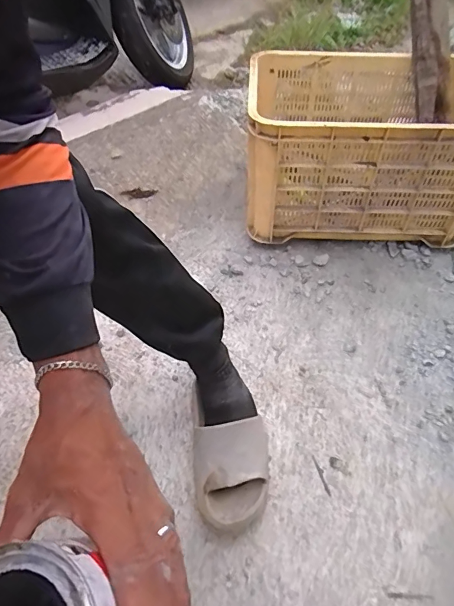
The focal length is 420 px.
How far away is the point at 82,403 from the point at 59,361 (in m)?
0.04

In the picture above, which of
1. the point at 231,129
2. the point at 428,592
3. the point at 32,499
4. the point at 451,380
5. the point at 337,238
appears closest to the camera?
the point at 32,499

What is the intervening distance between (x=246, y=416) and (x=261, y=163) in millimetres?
503

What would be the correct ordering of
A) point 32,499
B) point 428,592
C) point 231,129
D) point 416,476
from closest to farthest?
point 32,499 < point 428,592 < point 416,476 < point 231,129

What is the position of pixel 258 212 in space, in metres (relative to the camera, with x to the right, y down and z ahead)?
(0.075, -0.211, 0.972)

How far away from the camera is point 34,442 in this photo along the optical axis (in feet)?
0.98

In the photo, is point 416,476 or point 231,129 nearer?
point 416,476

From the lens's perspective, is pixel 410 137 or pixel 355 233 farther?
pixel 355 233

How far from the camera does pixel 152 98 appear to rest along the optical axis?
4.635 feet

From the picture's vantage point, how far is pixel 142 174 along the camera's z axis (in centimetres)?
119.2

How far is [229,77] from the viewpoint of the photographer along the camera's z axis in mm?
1812

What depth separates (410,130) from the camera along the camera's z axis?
0.74 meters

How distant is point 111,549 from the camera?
0.820 ft

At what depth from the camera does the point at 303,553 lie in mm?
650

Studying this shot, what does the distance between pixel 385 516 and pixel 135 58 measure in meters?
1.55

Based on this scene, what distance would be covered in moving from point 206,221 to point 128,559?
3.024 feet

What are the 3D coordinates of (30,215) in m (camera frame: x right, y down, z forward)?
(-0.144, -0.064, 0.311)

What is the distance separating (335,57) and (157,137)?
23.28 inches

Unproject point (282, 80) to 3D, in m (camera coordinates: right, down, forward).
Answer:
(0.144, -0.579, 1.058)

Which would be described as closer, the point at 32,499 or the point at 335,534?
the point at 32,499

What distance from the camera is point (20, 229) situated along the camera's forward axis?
1.016 ft

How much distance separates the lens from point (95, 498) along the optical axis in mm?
268

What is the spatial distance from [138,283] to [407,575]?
57.4cm
